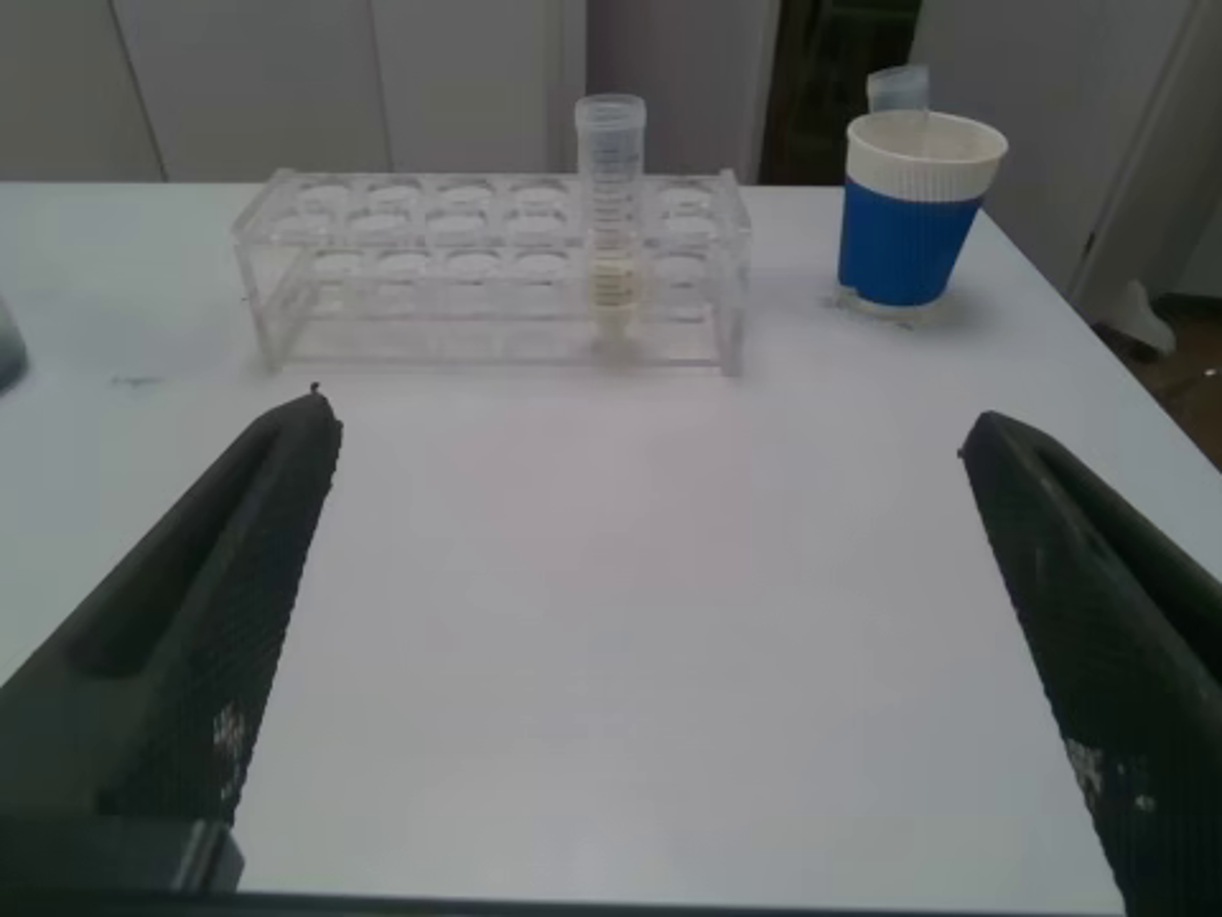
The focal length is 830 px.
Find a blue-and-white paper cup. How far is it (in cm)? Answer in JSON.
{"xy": [920, 149], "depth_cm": 43.5}
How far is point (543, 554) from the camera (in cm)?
31.9
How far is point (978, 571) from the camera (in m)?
0.311
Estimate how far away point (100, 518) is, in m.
0.336
